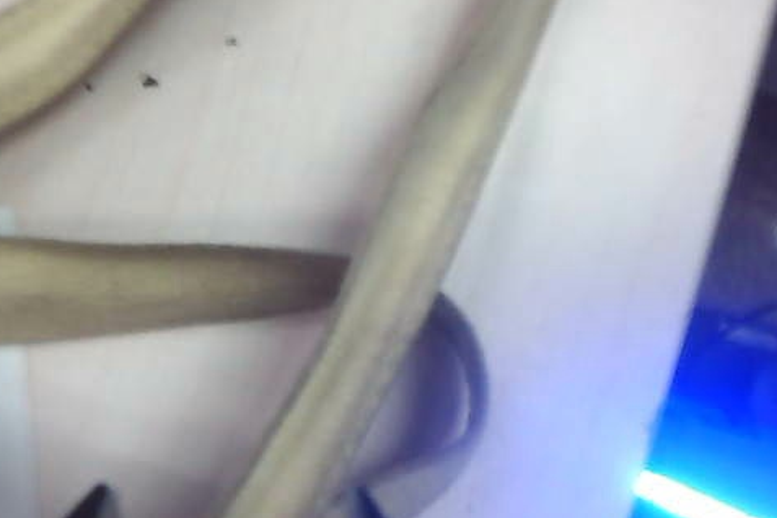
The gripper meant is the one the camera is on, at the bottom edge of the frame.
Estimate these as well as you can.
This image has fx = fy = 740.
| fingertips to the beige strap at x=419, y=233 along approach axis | 7.6 cm |
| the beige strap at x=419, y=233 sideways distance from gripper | right by 3.5 cm |
